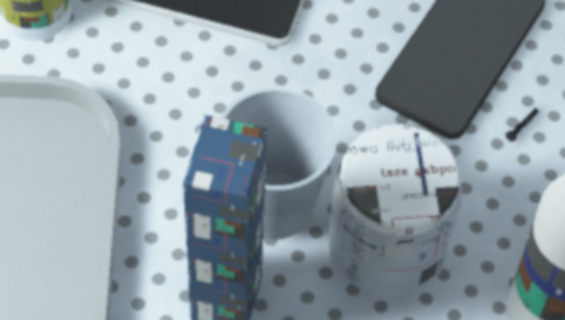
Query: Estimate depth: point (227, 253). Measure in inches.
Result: 39.2
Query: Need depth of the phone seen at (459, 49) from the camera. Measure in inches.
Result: 47.7
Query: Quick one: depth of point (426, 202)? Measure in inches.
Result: 40.9
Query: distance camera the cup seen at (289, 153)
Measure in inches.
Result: 44.8
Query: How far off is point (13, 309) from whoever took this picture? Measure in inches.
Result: 43.3
